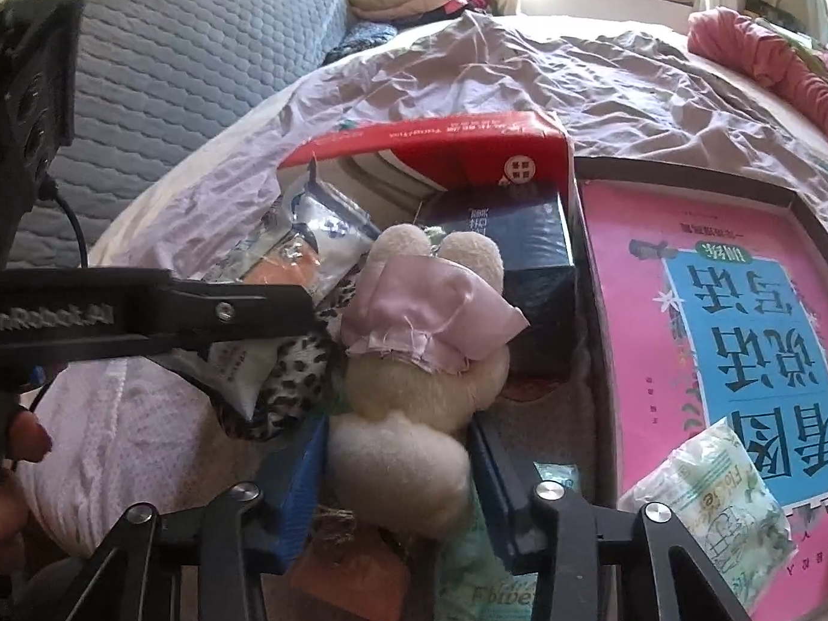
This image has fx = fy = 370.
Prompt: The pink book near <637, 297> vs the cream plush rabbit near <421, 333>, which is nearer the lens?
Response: the cream plush rabbit

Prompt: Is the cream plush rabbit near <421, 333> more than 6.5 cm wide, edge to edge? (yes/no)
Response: no

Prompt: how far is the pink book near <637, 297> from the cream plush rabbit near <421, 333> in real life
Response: 13.8 cm

